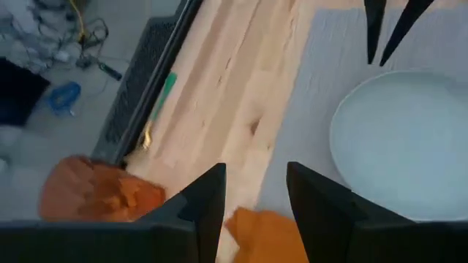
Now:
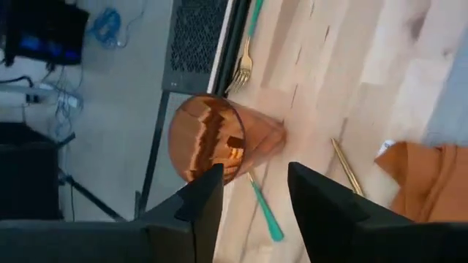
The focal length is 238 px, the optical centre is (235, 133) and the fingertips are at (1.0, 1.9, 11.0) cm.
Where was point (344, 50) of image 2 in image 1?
[211, 138]
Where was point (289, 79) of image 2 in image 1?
[174, 156]
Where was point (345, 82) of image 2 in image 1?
[210, 162]
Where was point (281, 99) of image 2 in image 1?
[166, 172]
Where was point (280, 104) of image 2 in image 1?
[164, 176]
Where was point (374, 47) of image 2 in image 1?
[229, 138]
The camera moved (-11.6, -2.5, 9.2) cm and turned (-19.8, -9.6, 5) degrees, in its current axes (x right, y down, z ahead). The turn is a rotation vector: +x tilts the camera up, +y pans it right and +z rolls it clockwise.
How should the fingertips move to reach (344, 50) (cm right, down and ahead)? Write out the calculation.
In image 1: (211, 138)
Lens distortion: small
Corrected for the turn = (211, 138) rotated by (19.8, 9.6, -5) degrees = (248, 53)
Disparity in x = 248 - 344 = -96 px
Pixels from centre = 248 - 235 = 13 px
Depth = (focal length * move right - pixels from centre * move ahead) / disparity = (238 * (-11.6) - 13 * 9.2) / (-96) = (-2760.8 - 119.6) / (-96) = -2880.4 / (-96) = 30.0 cm
Right of the camera ≈ 13.8 cm
Down from the camera ≈ -10.7 cm
From the fingertips = (right, down, depth) - fingertips = (13.8, -10.7, 30.0) - (1.0, 1.9, 11.0) = (12.8, -12.6, 19.0) cm
If I closed now, would that point be between the fingertips? no
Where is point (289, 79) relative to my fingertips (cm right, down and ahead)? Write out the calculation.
In image 1: (174, 156)
Lens distortion: small
Corrected for the turn = (174, 156) rotated by (19.8, 9.6, -5) degrees = (213, 76)
Disparity in x = 213 - 289 = -76 px
Pixels from centre = 213 - 235 = -22 px
Depth = (focal length * move right - pixels from centre * move ahead) / disparity = (238 * (-11.6) - (-22) * 9.2) / (-76) = (-2760.8 - (-202.4)) / (-76) = -2558.4 / (-76) = 33.7 cm
Right of the camera ≈ 7.7 cm
Down from the camera ≈ -7.8 cm
From the fingertips = (right, down, depth) - fingertips = (7.7, -7.8, 33.7) - (1.0, 1.9, 11.0) = (6.7, -9.7, 22.7) cm
If I closed now, would that point be between the fingertips? no
